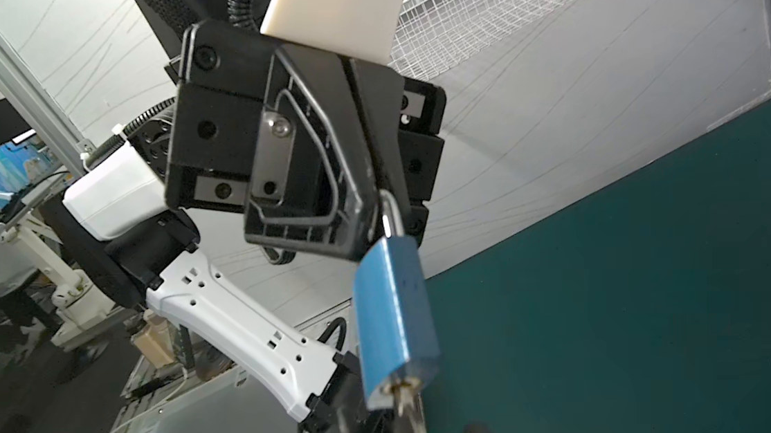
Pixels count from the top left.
Judging from the image, the small blue padlock is about 1.5 inches long.
